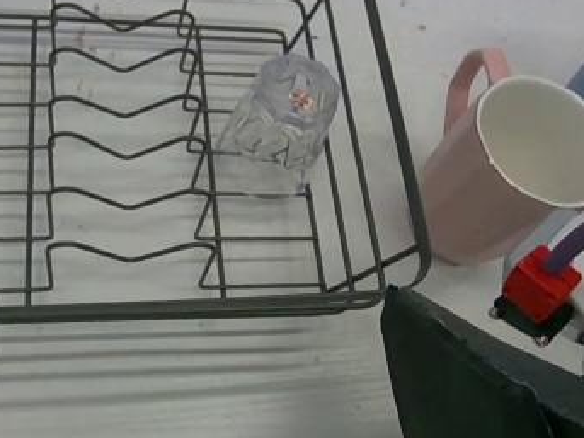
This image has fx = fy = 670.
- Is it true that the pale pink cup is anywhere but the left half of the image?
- yes
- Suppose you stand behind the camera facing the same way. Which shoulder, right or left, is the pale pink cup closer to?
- right
